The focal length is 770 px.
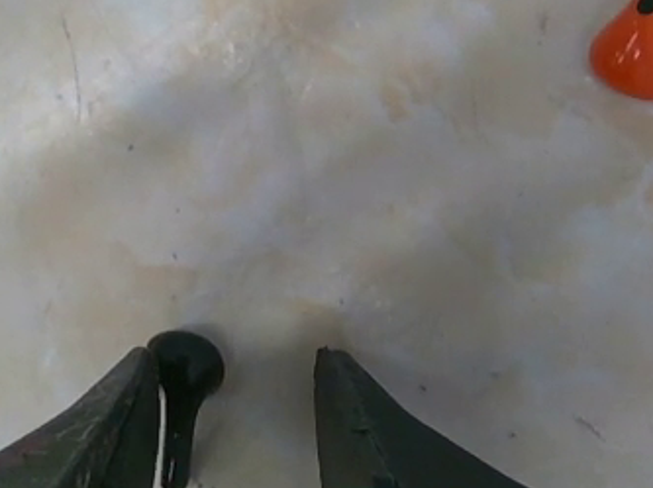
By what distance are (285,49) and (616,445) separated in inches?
3.92

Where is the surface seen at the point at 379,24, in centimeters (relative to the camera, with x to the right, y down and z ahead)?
(1.0, -4.4, 15.6)

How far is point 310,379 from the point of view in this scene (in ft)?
0.504

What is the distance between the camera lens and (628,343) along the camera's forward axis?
145 millimetres

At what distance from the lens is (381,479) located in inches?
3.32

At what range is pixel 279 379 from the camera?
0.155 meters

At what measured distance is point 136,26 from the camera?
0.164m

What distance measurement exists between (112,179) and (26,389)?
0.050 metres

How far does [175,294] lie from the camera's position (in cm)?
15.9

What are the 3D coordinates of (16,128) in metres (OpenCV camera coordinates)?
(-0.070, -0.026, 0.168)

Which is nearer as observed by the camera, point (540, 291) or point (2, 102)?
point (540, 291)

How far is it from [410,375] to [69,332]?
7.3 cm

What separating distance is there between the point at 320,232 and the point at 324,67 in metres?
0.033

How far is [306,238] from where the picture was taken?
0.511 feet

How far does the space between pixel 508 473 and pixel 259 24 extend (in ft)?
0.334

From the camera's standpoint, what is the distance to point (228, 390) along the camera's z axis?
6.16 inches

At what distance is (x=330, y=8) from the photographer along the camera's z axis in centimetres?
15.8

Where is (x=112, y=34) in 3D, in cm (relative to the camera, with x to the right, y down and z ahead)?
(-4.7, -4.6, 16.5)

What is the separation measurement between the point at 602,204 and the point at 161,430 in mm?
96
